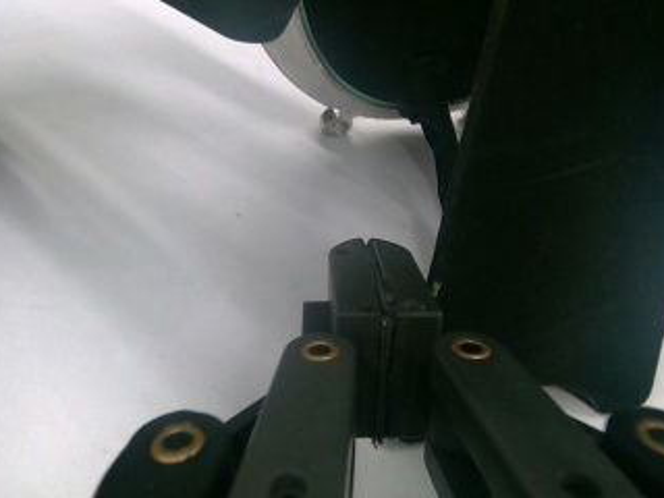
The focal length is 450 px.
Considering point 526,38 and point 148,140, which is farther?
point 148,140

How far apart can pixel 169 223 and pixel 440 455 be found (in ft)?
0.364

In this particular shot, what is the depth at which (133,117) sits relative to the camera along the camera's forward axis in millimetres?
178

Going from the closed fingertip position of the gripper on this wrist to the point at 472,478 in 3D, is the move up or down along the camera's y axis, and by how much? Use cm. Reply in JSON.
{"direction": "down", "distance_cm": 2.7}

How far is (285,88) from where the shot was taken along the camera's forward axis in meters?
0.196

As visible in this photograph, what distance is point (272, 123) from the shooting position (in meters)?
0.181

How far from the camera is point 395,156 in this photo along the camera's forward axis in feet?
0.571

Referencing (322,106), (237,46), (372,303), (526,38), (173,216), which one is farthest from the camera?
(237,46)

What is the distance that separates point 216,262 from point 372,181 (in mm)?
63

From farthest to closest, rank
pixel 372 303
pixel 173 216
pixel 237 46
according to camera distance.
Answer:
1. pixel 237 46
2. pixel 173 216
3. pixel 372 303

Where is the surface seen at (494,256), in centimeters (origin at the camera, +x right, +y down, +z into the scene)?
(3.2, 0.1, 8.9)

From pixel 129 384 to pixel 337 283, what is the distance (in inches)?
2.58

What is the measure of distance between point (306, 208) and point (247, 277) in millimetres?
33

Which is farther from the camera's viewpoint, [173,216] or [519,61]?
[173,216]

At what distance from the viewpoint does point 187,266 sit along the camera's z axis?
13.7 centimetres

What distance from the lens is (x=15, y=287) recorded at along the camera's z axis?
0.420 ft

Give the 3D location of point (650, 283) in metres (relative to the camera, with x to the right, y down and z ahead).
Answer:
(0.067, 0.007, 0.095)

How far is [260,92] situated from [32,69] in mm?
100

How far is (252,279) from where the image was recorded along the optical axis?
0.445 ft

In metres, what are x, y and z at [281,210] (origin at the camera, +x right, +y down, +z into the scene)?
(-0.017, -0.013, 0.153)

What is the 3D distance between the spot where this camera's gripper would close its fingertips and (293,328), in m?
0.028

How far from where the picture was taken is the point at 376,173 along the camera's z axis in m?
0.167

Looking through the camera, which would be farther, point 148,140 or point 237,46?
point 237,46

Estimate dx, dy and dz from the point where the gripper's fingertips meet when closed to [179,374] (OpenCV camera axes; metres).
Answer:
(-0.047, 0.026, 0.004)

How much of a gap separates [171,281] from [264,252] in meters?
0.029

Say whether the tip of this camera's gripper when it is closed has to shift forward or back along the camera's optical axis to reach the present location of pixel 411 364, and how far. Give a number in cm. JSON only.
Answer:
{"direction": "back", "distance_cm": 3.5}

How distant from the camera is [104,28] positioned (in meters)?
0.216
